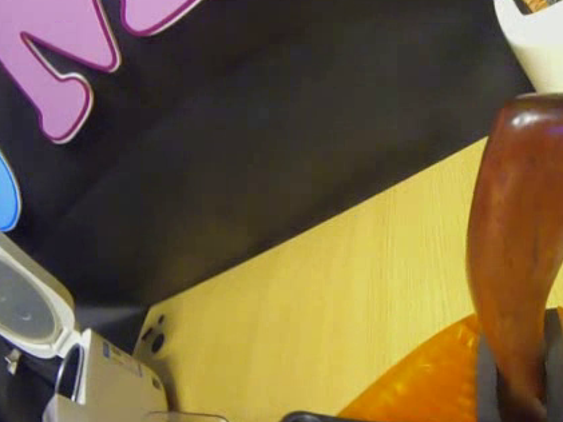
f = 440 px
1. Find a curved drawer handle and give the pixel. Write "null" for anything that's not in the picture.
null
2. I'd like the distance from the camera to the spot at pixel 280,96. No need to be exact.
In this image, the depth of the spot at pixel 280,96 is roughly 457 mm.
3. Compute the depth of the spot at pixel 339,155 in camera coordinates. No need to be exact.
The z-distance from the camera to the spot at pixel 339,155 is 522 mm.
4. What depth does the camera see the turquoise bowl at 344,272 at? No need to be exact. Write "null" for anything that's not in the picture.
null
